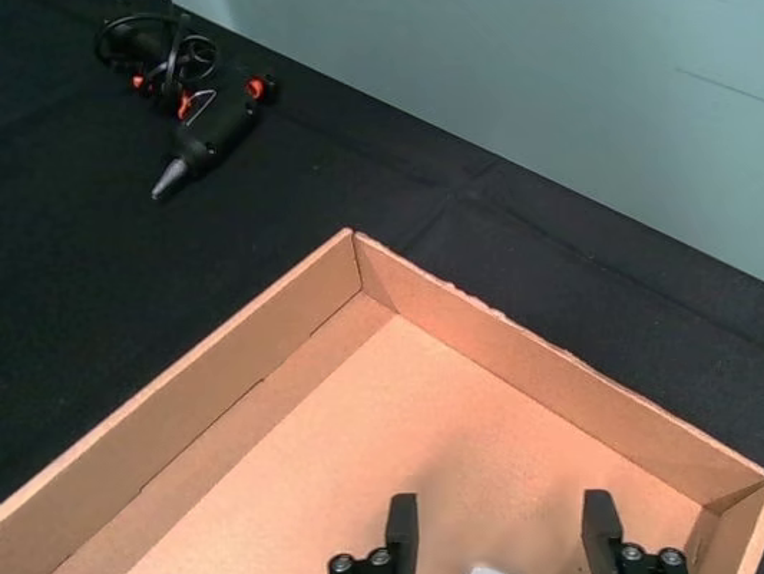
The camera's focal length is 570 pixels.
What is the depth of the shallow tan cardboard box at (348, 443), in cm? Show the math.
Actual span ≈ 22.2 cm
Endpoints: (73, 446), (714, 440)
Apparent span = √((714 - 73)² + (446 - 440)²) = 641 px
Distance = focal length × actual span / apparent span = 570 × 22.2 / 641 = 19.7 cm
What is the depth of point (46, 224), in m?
0.30
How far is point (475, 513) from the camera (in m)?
0.22
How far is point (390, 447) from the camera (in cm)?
23.4
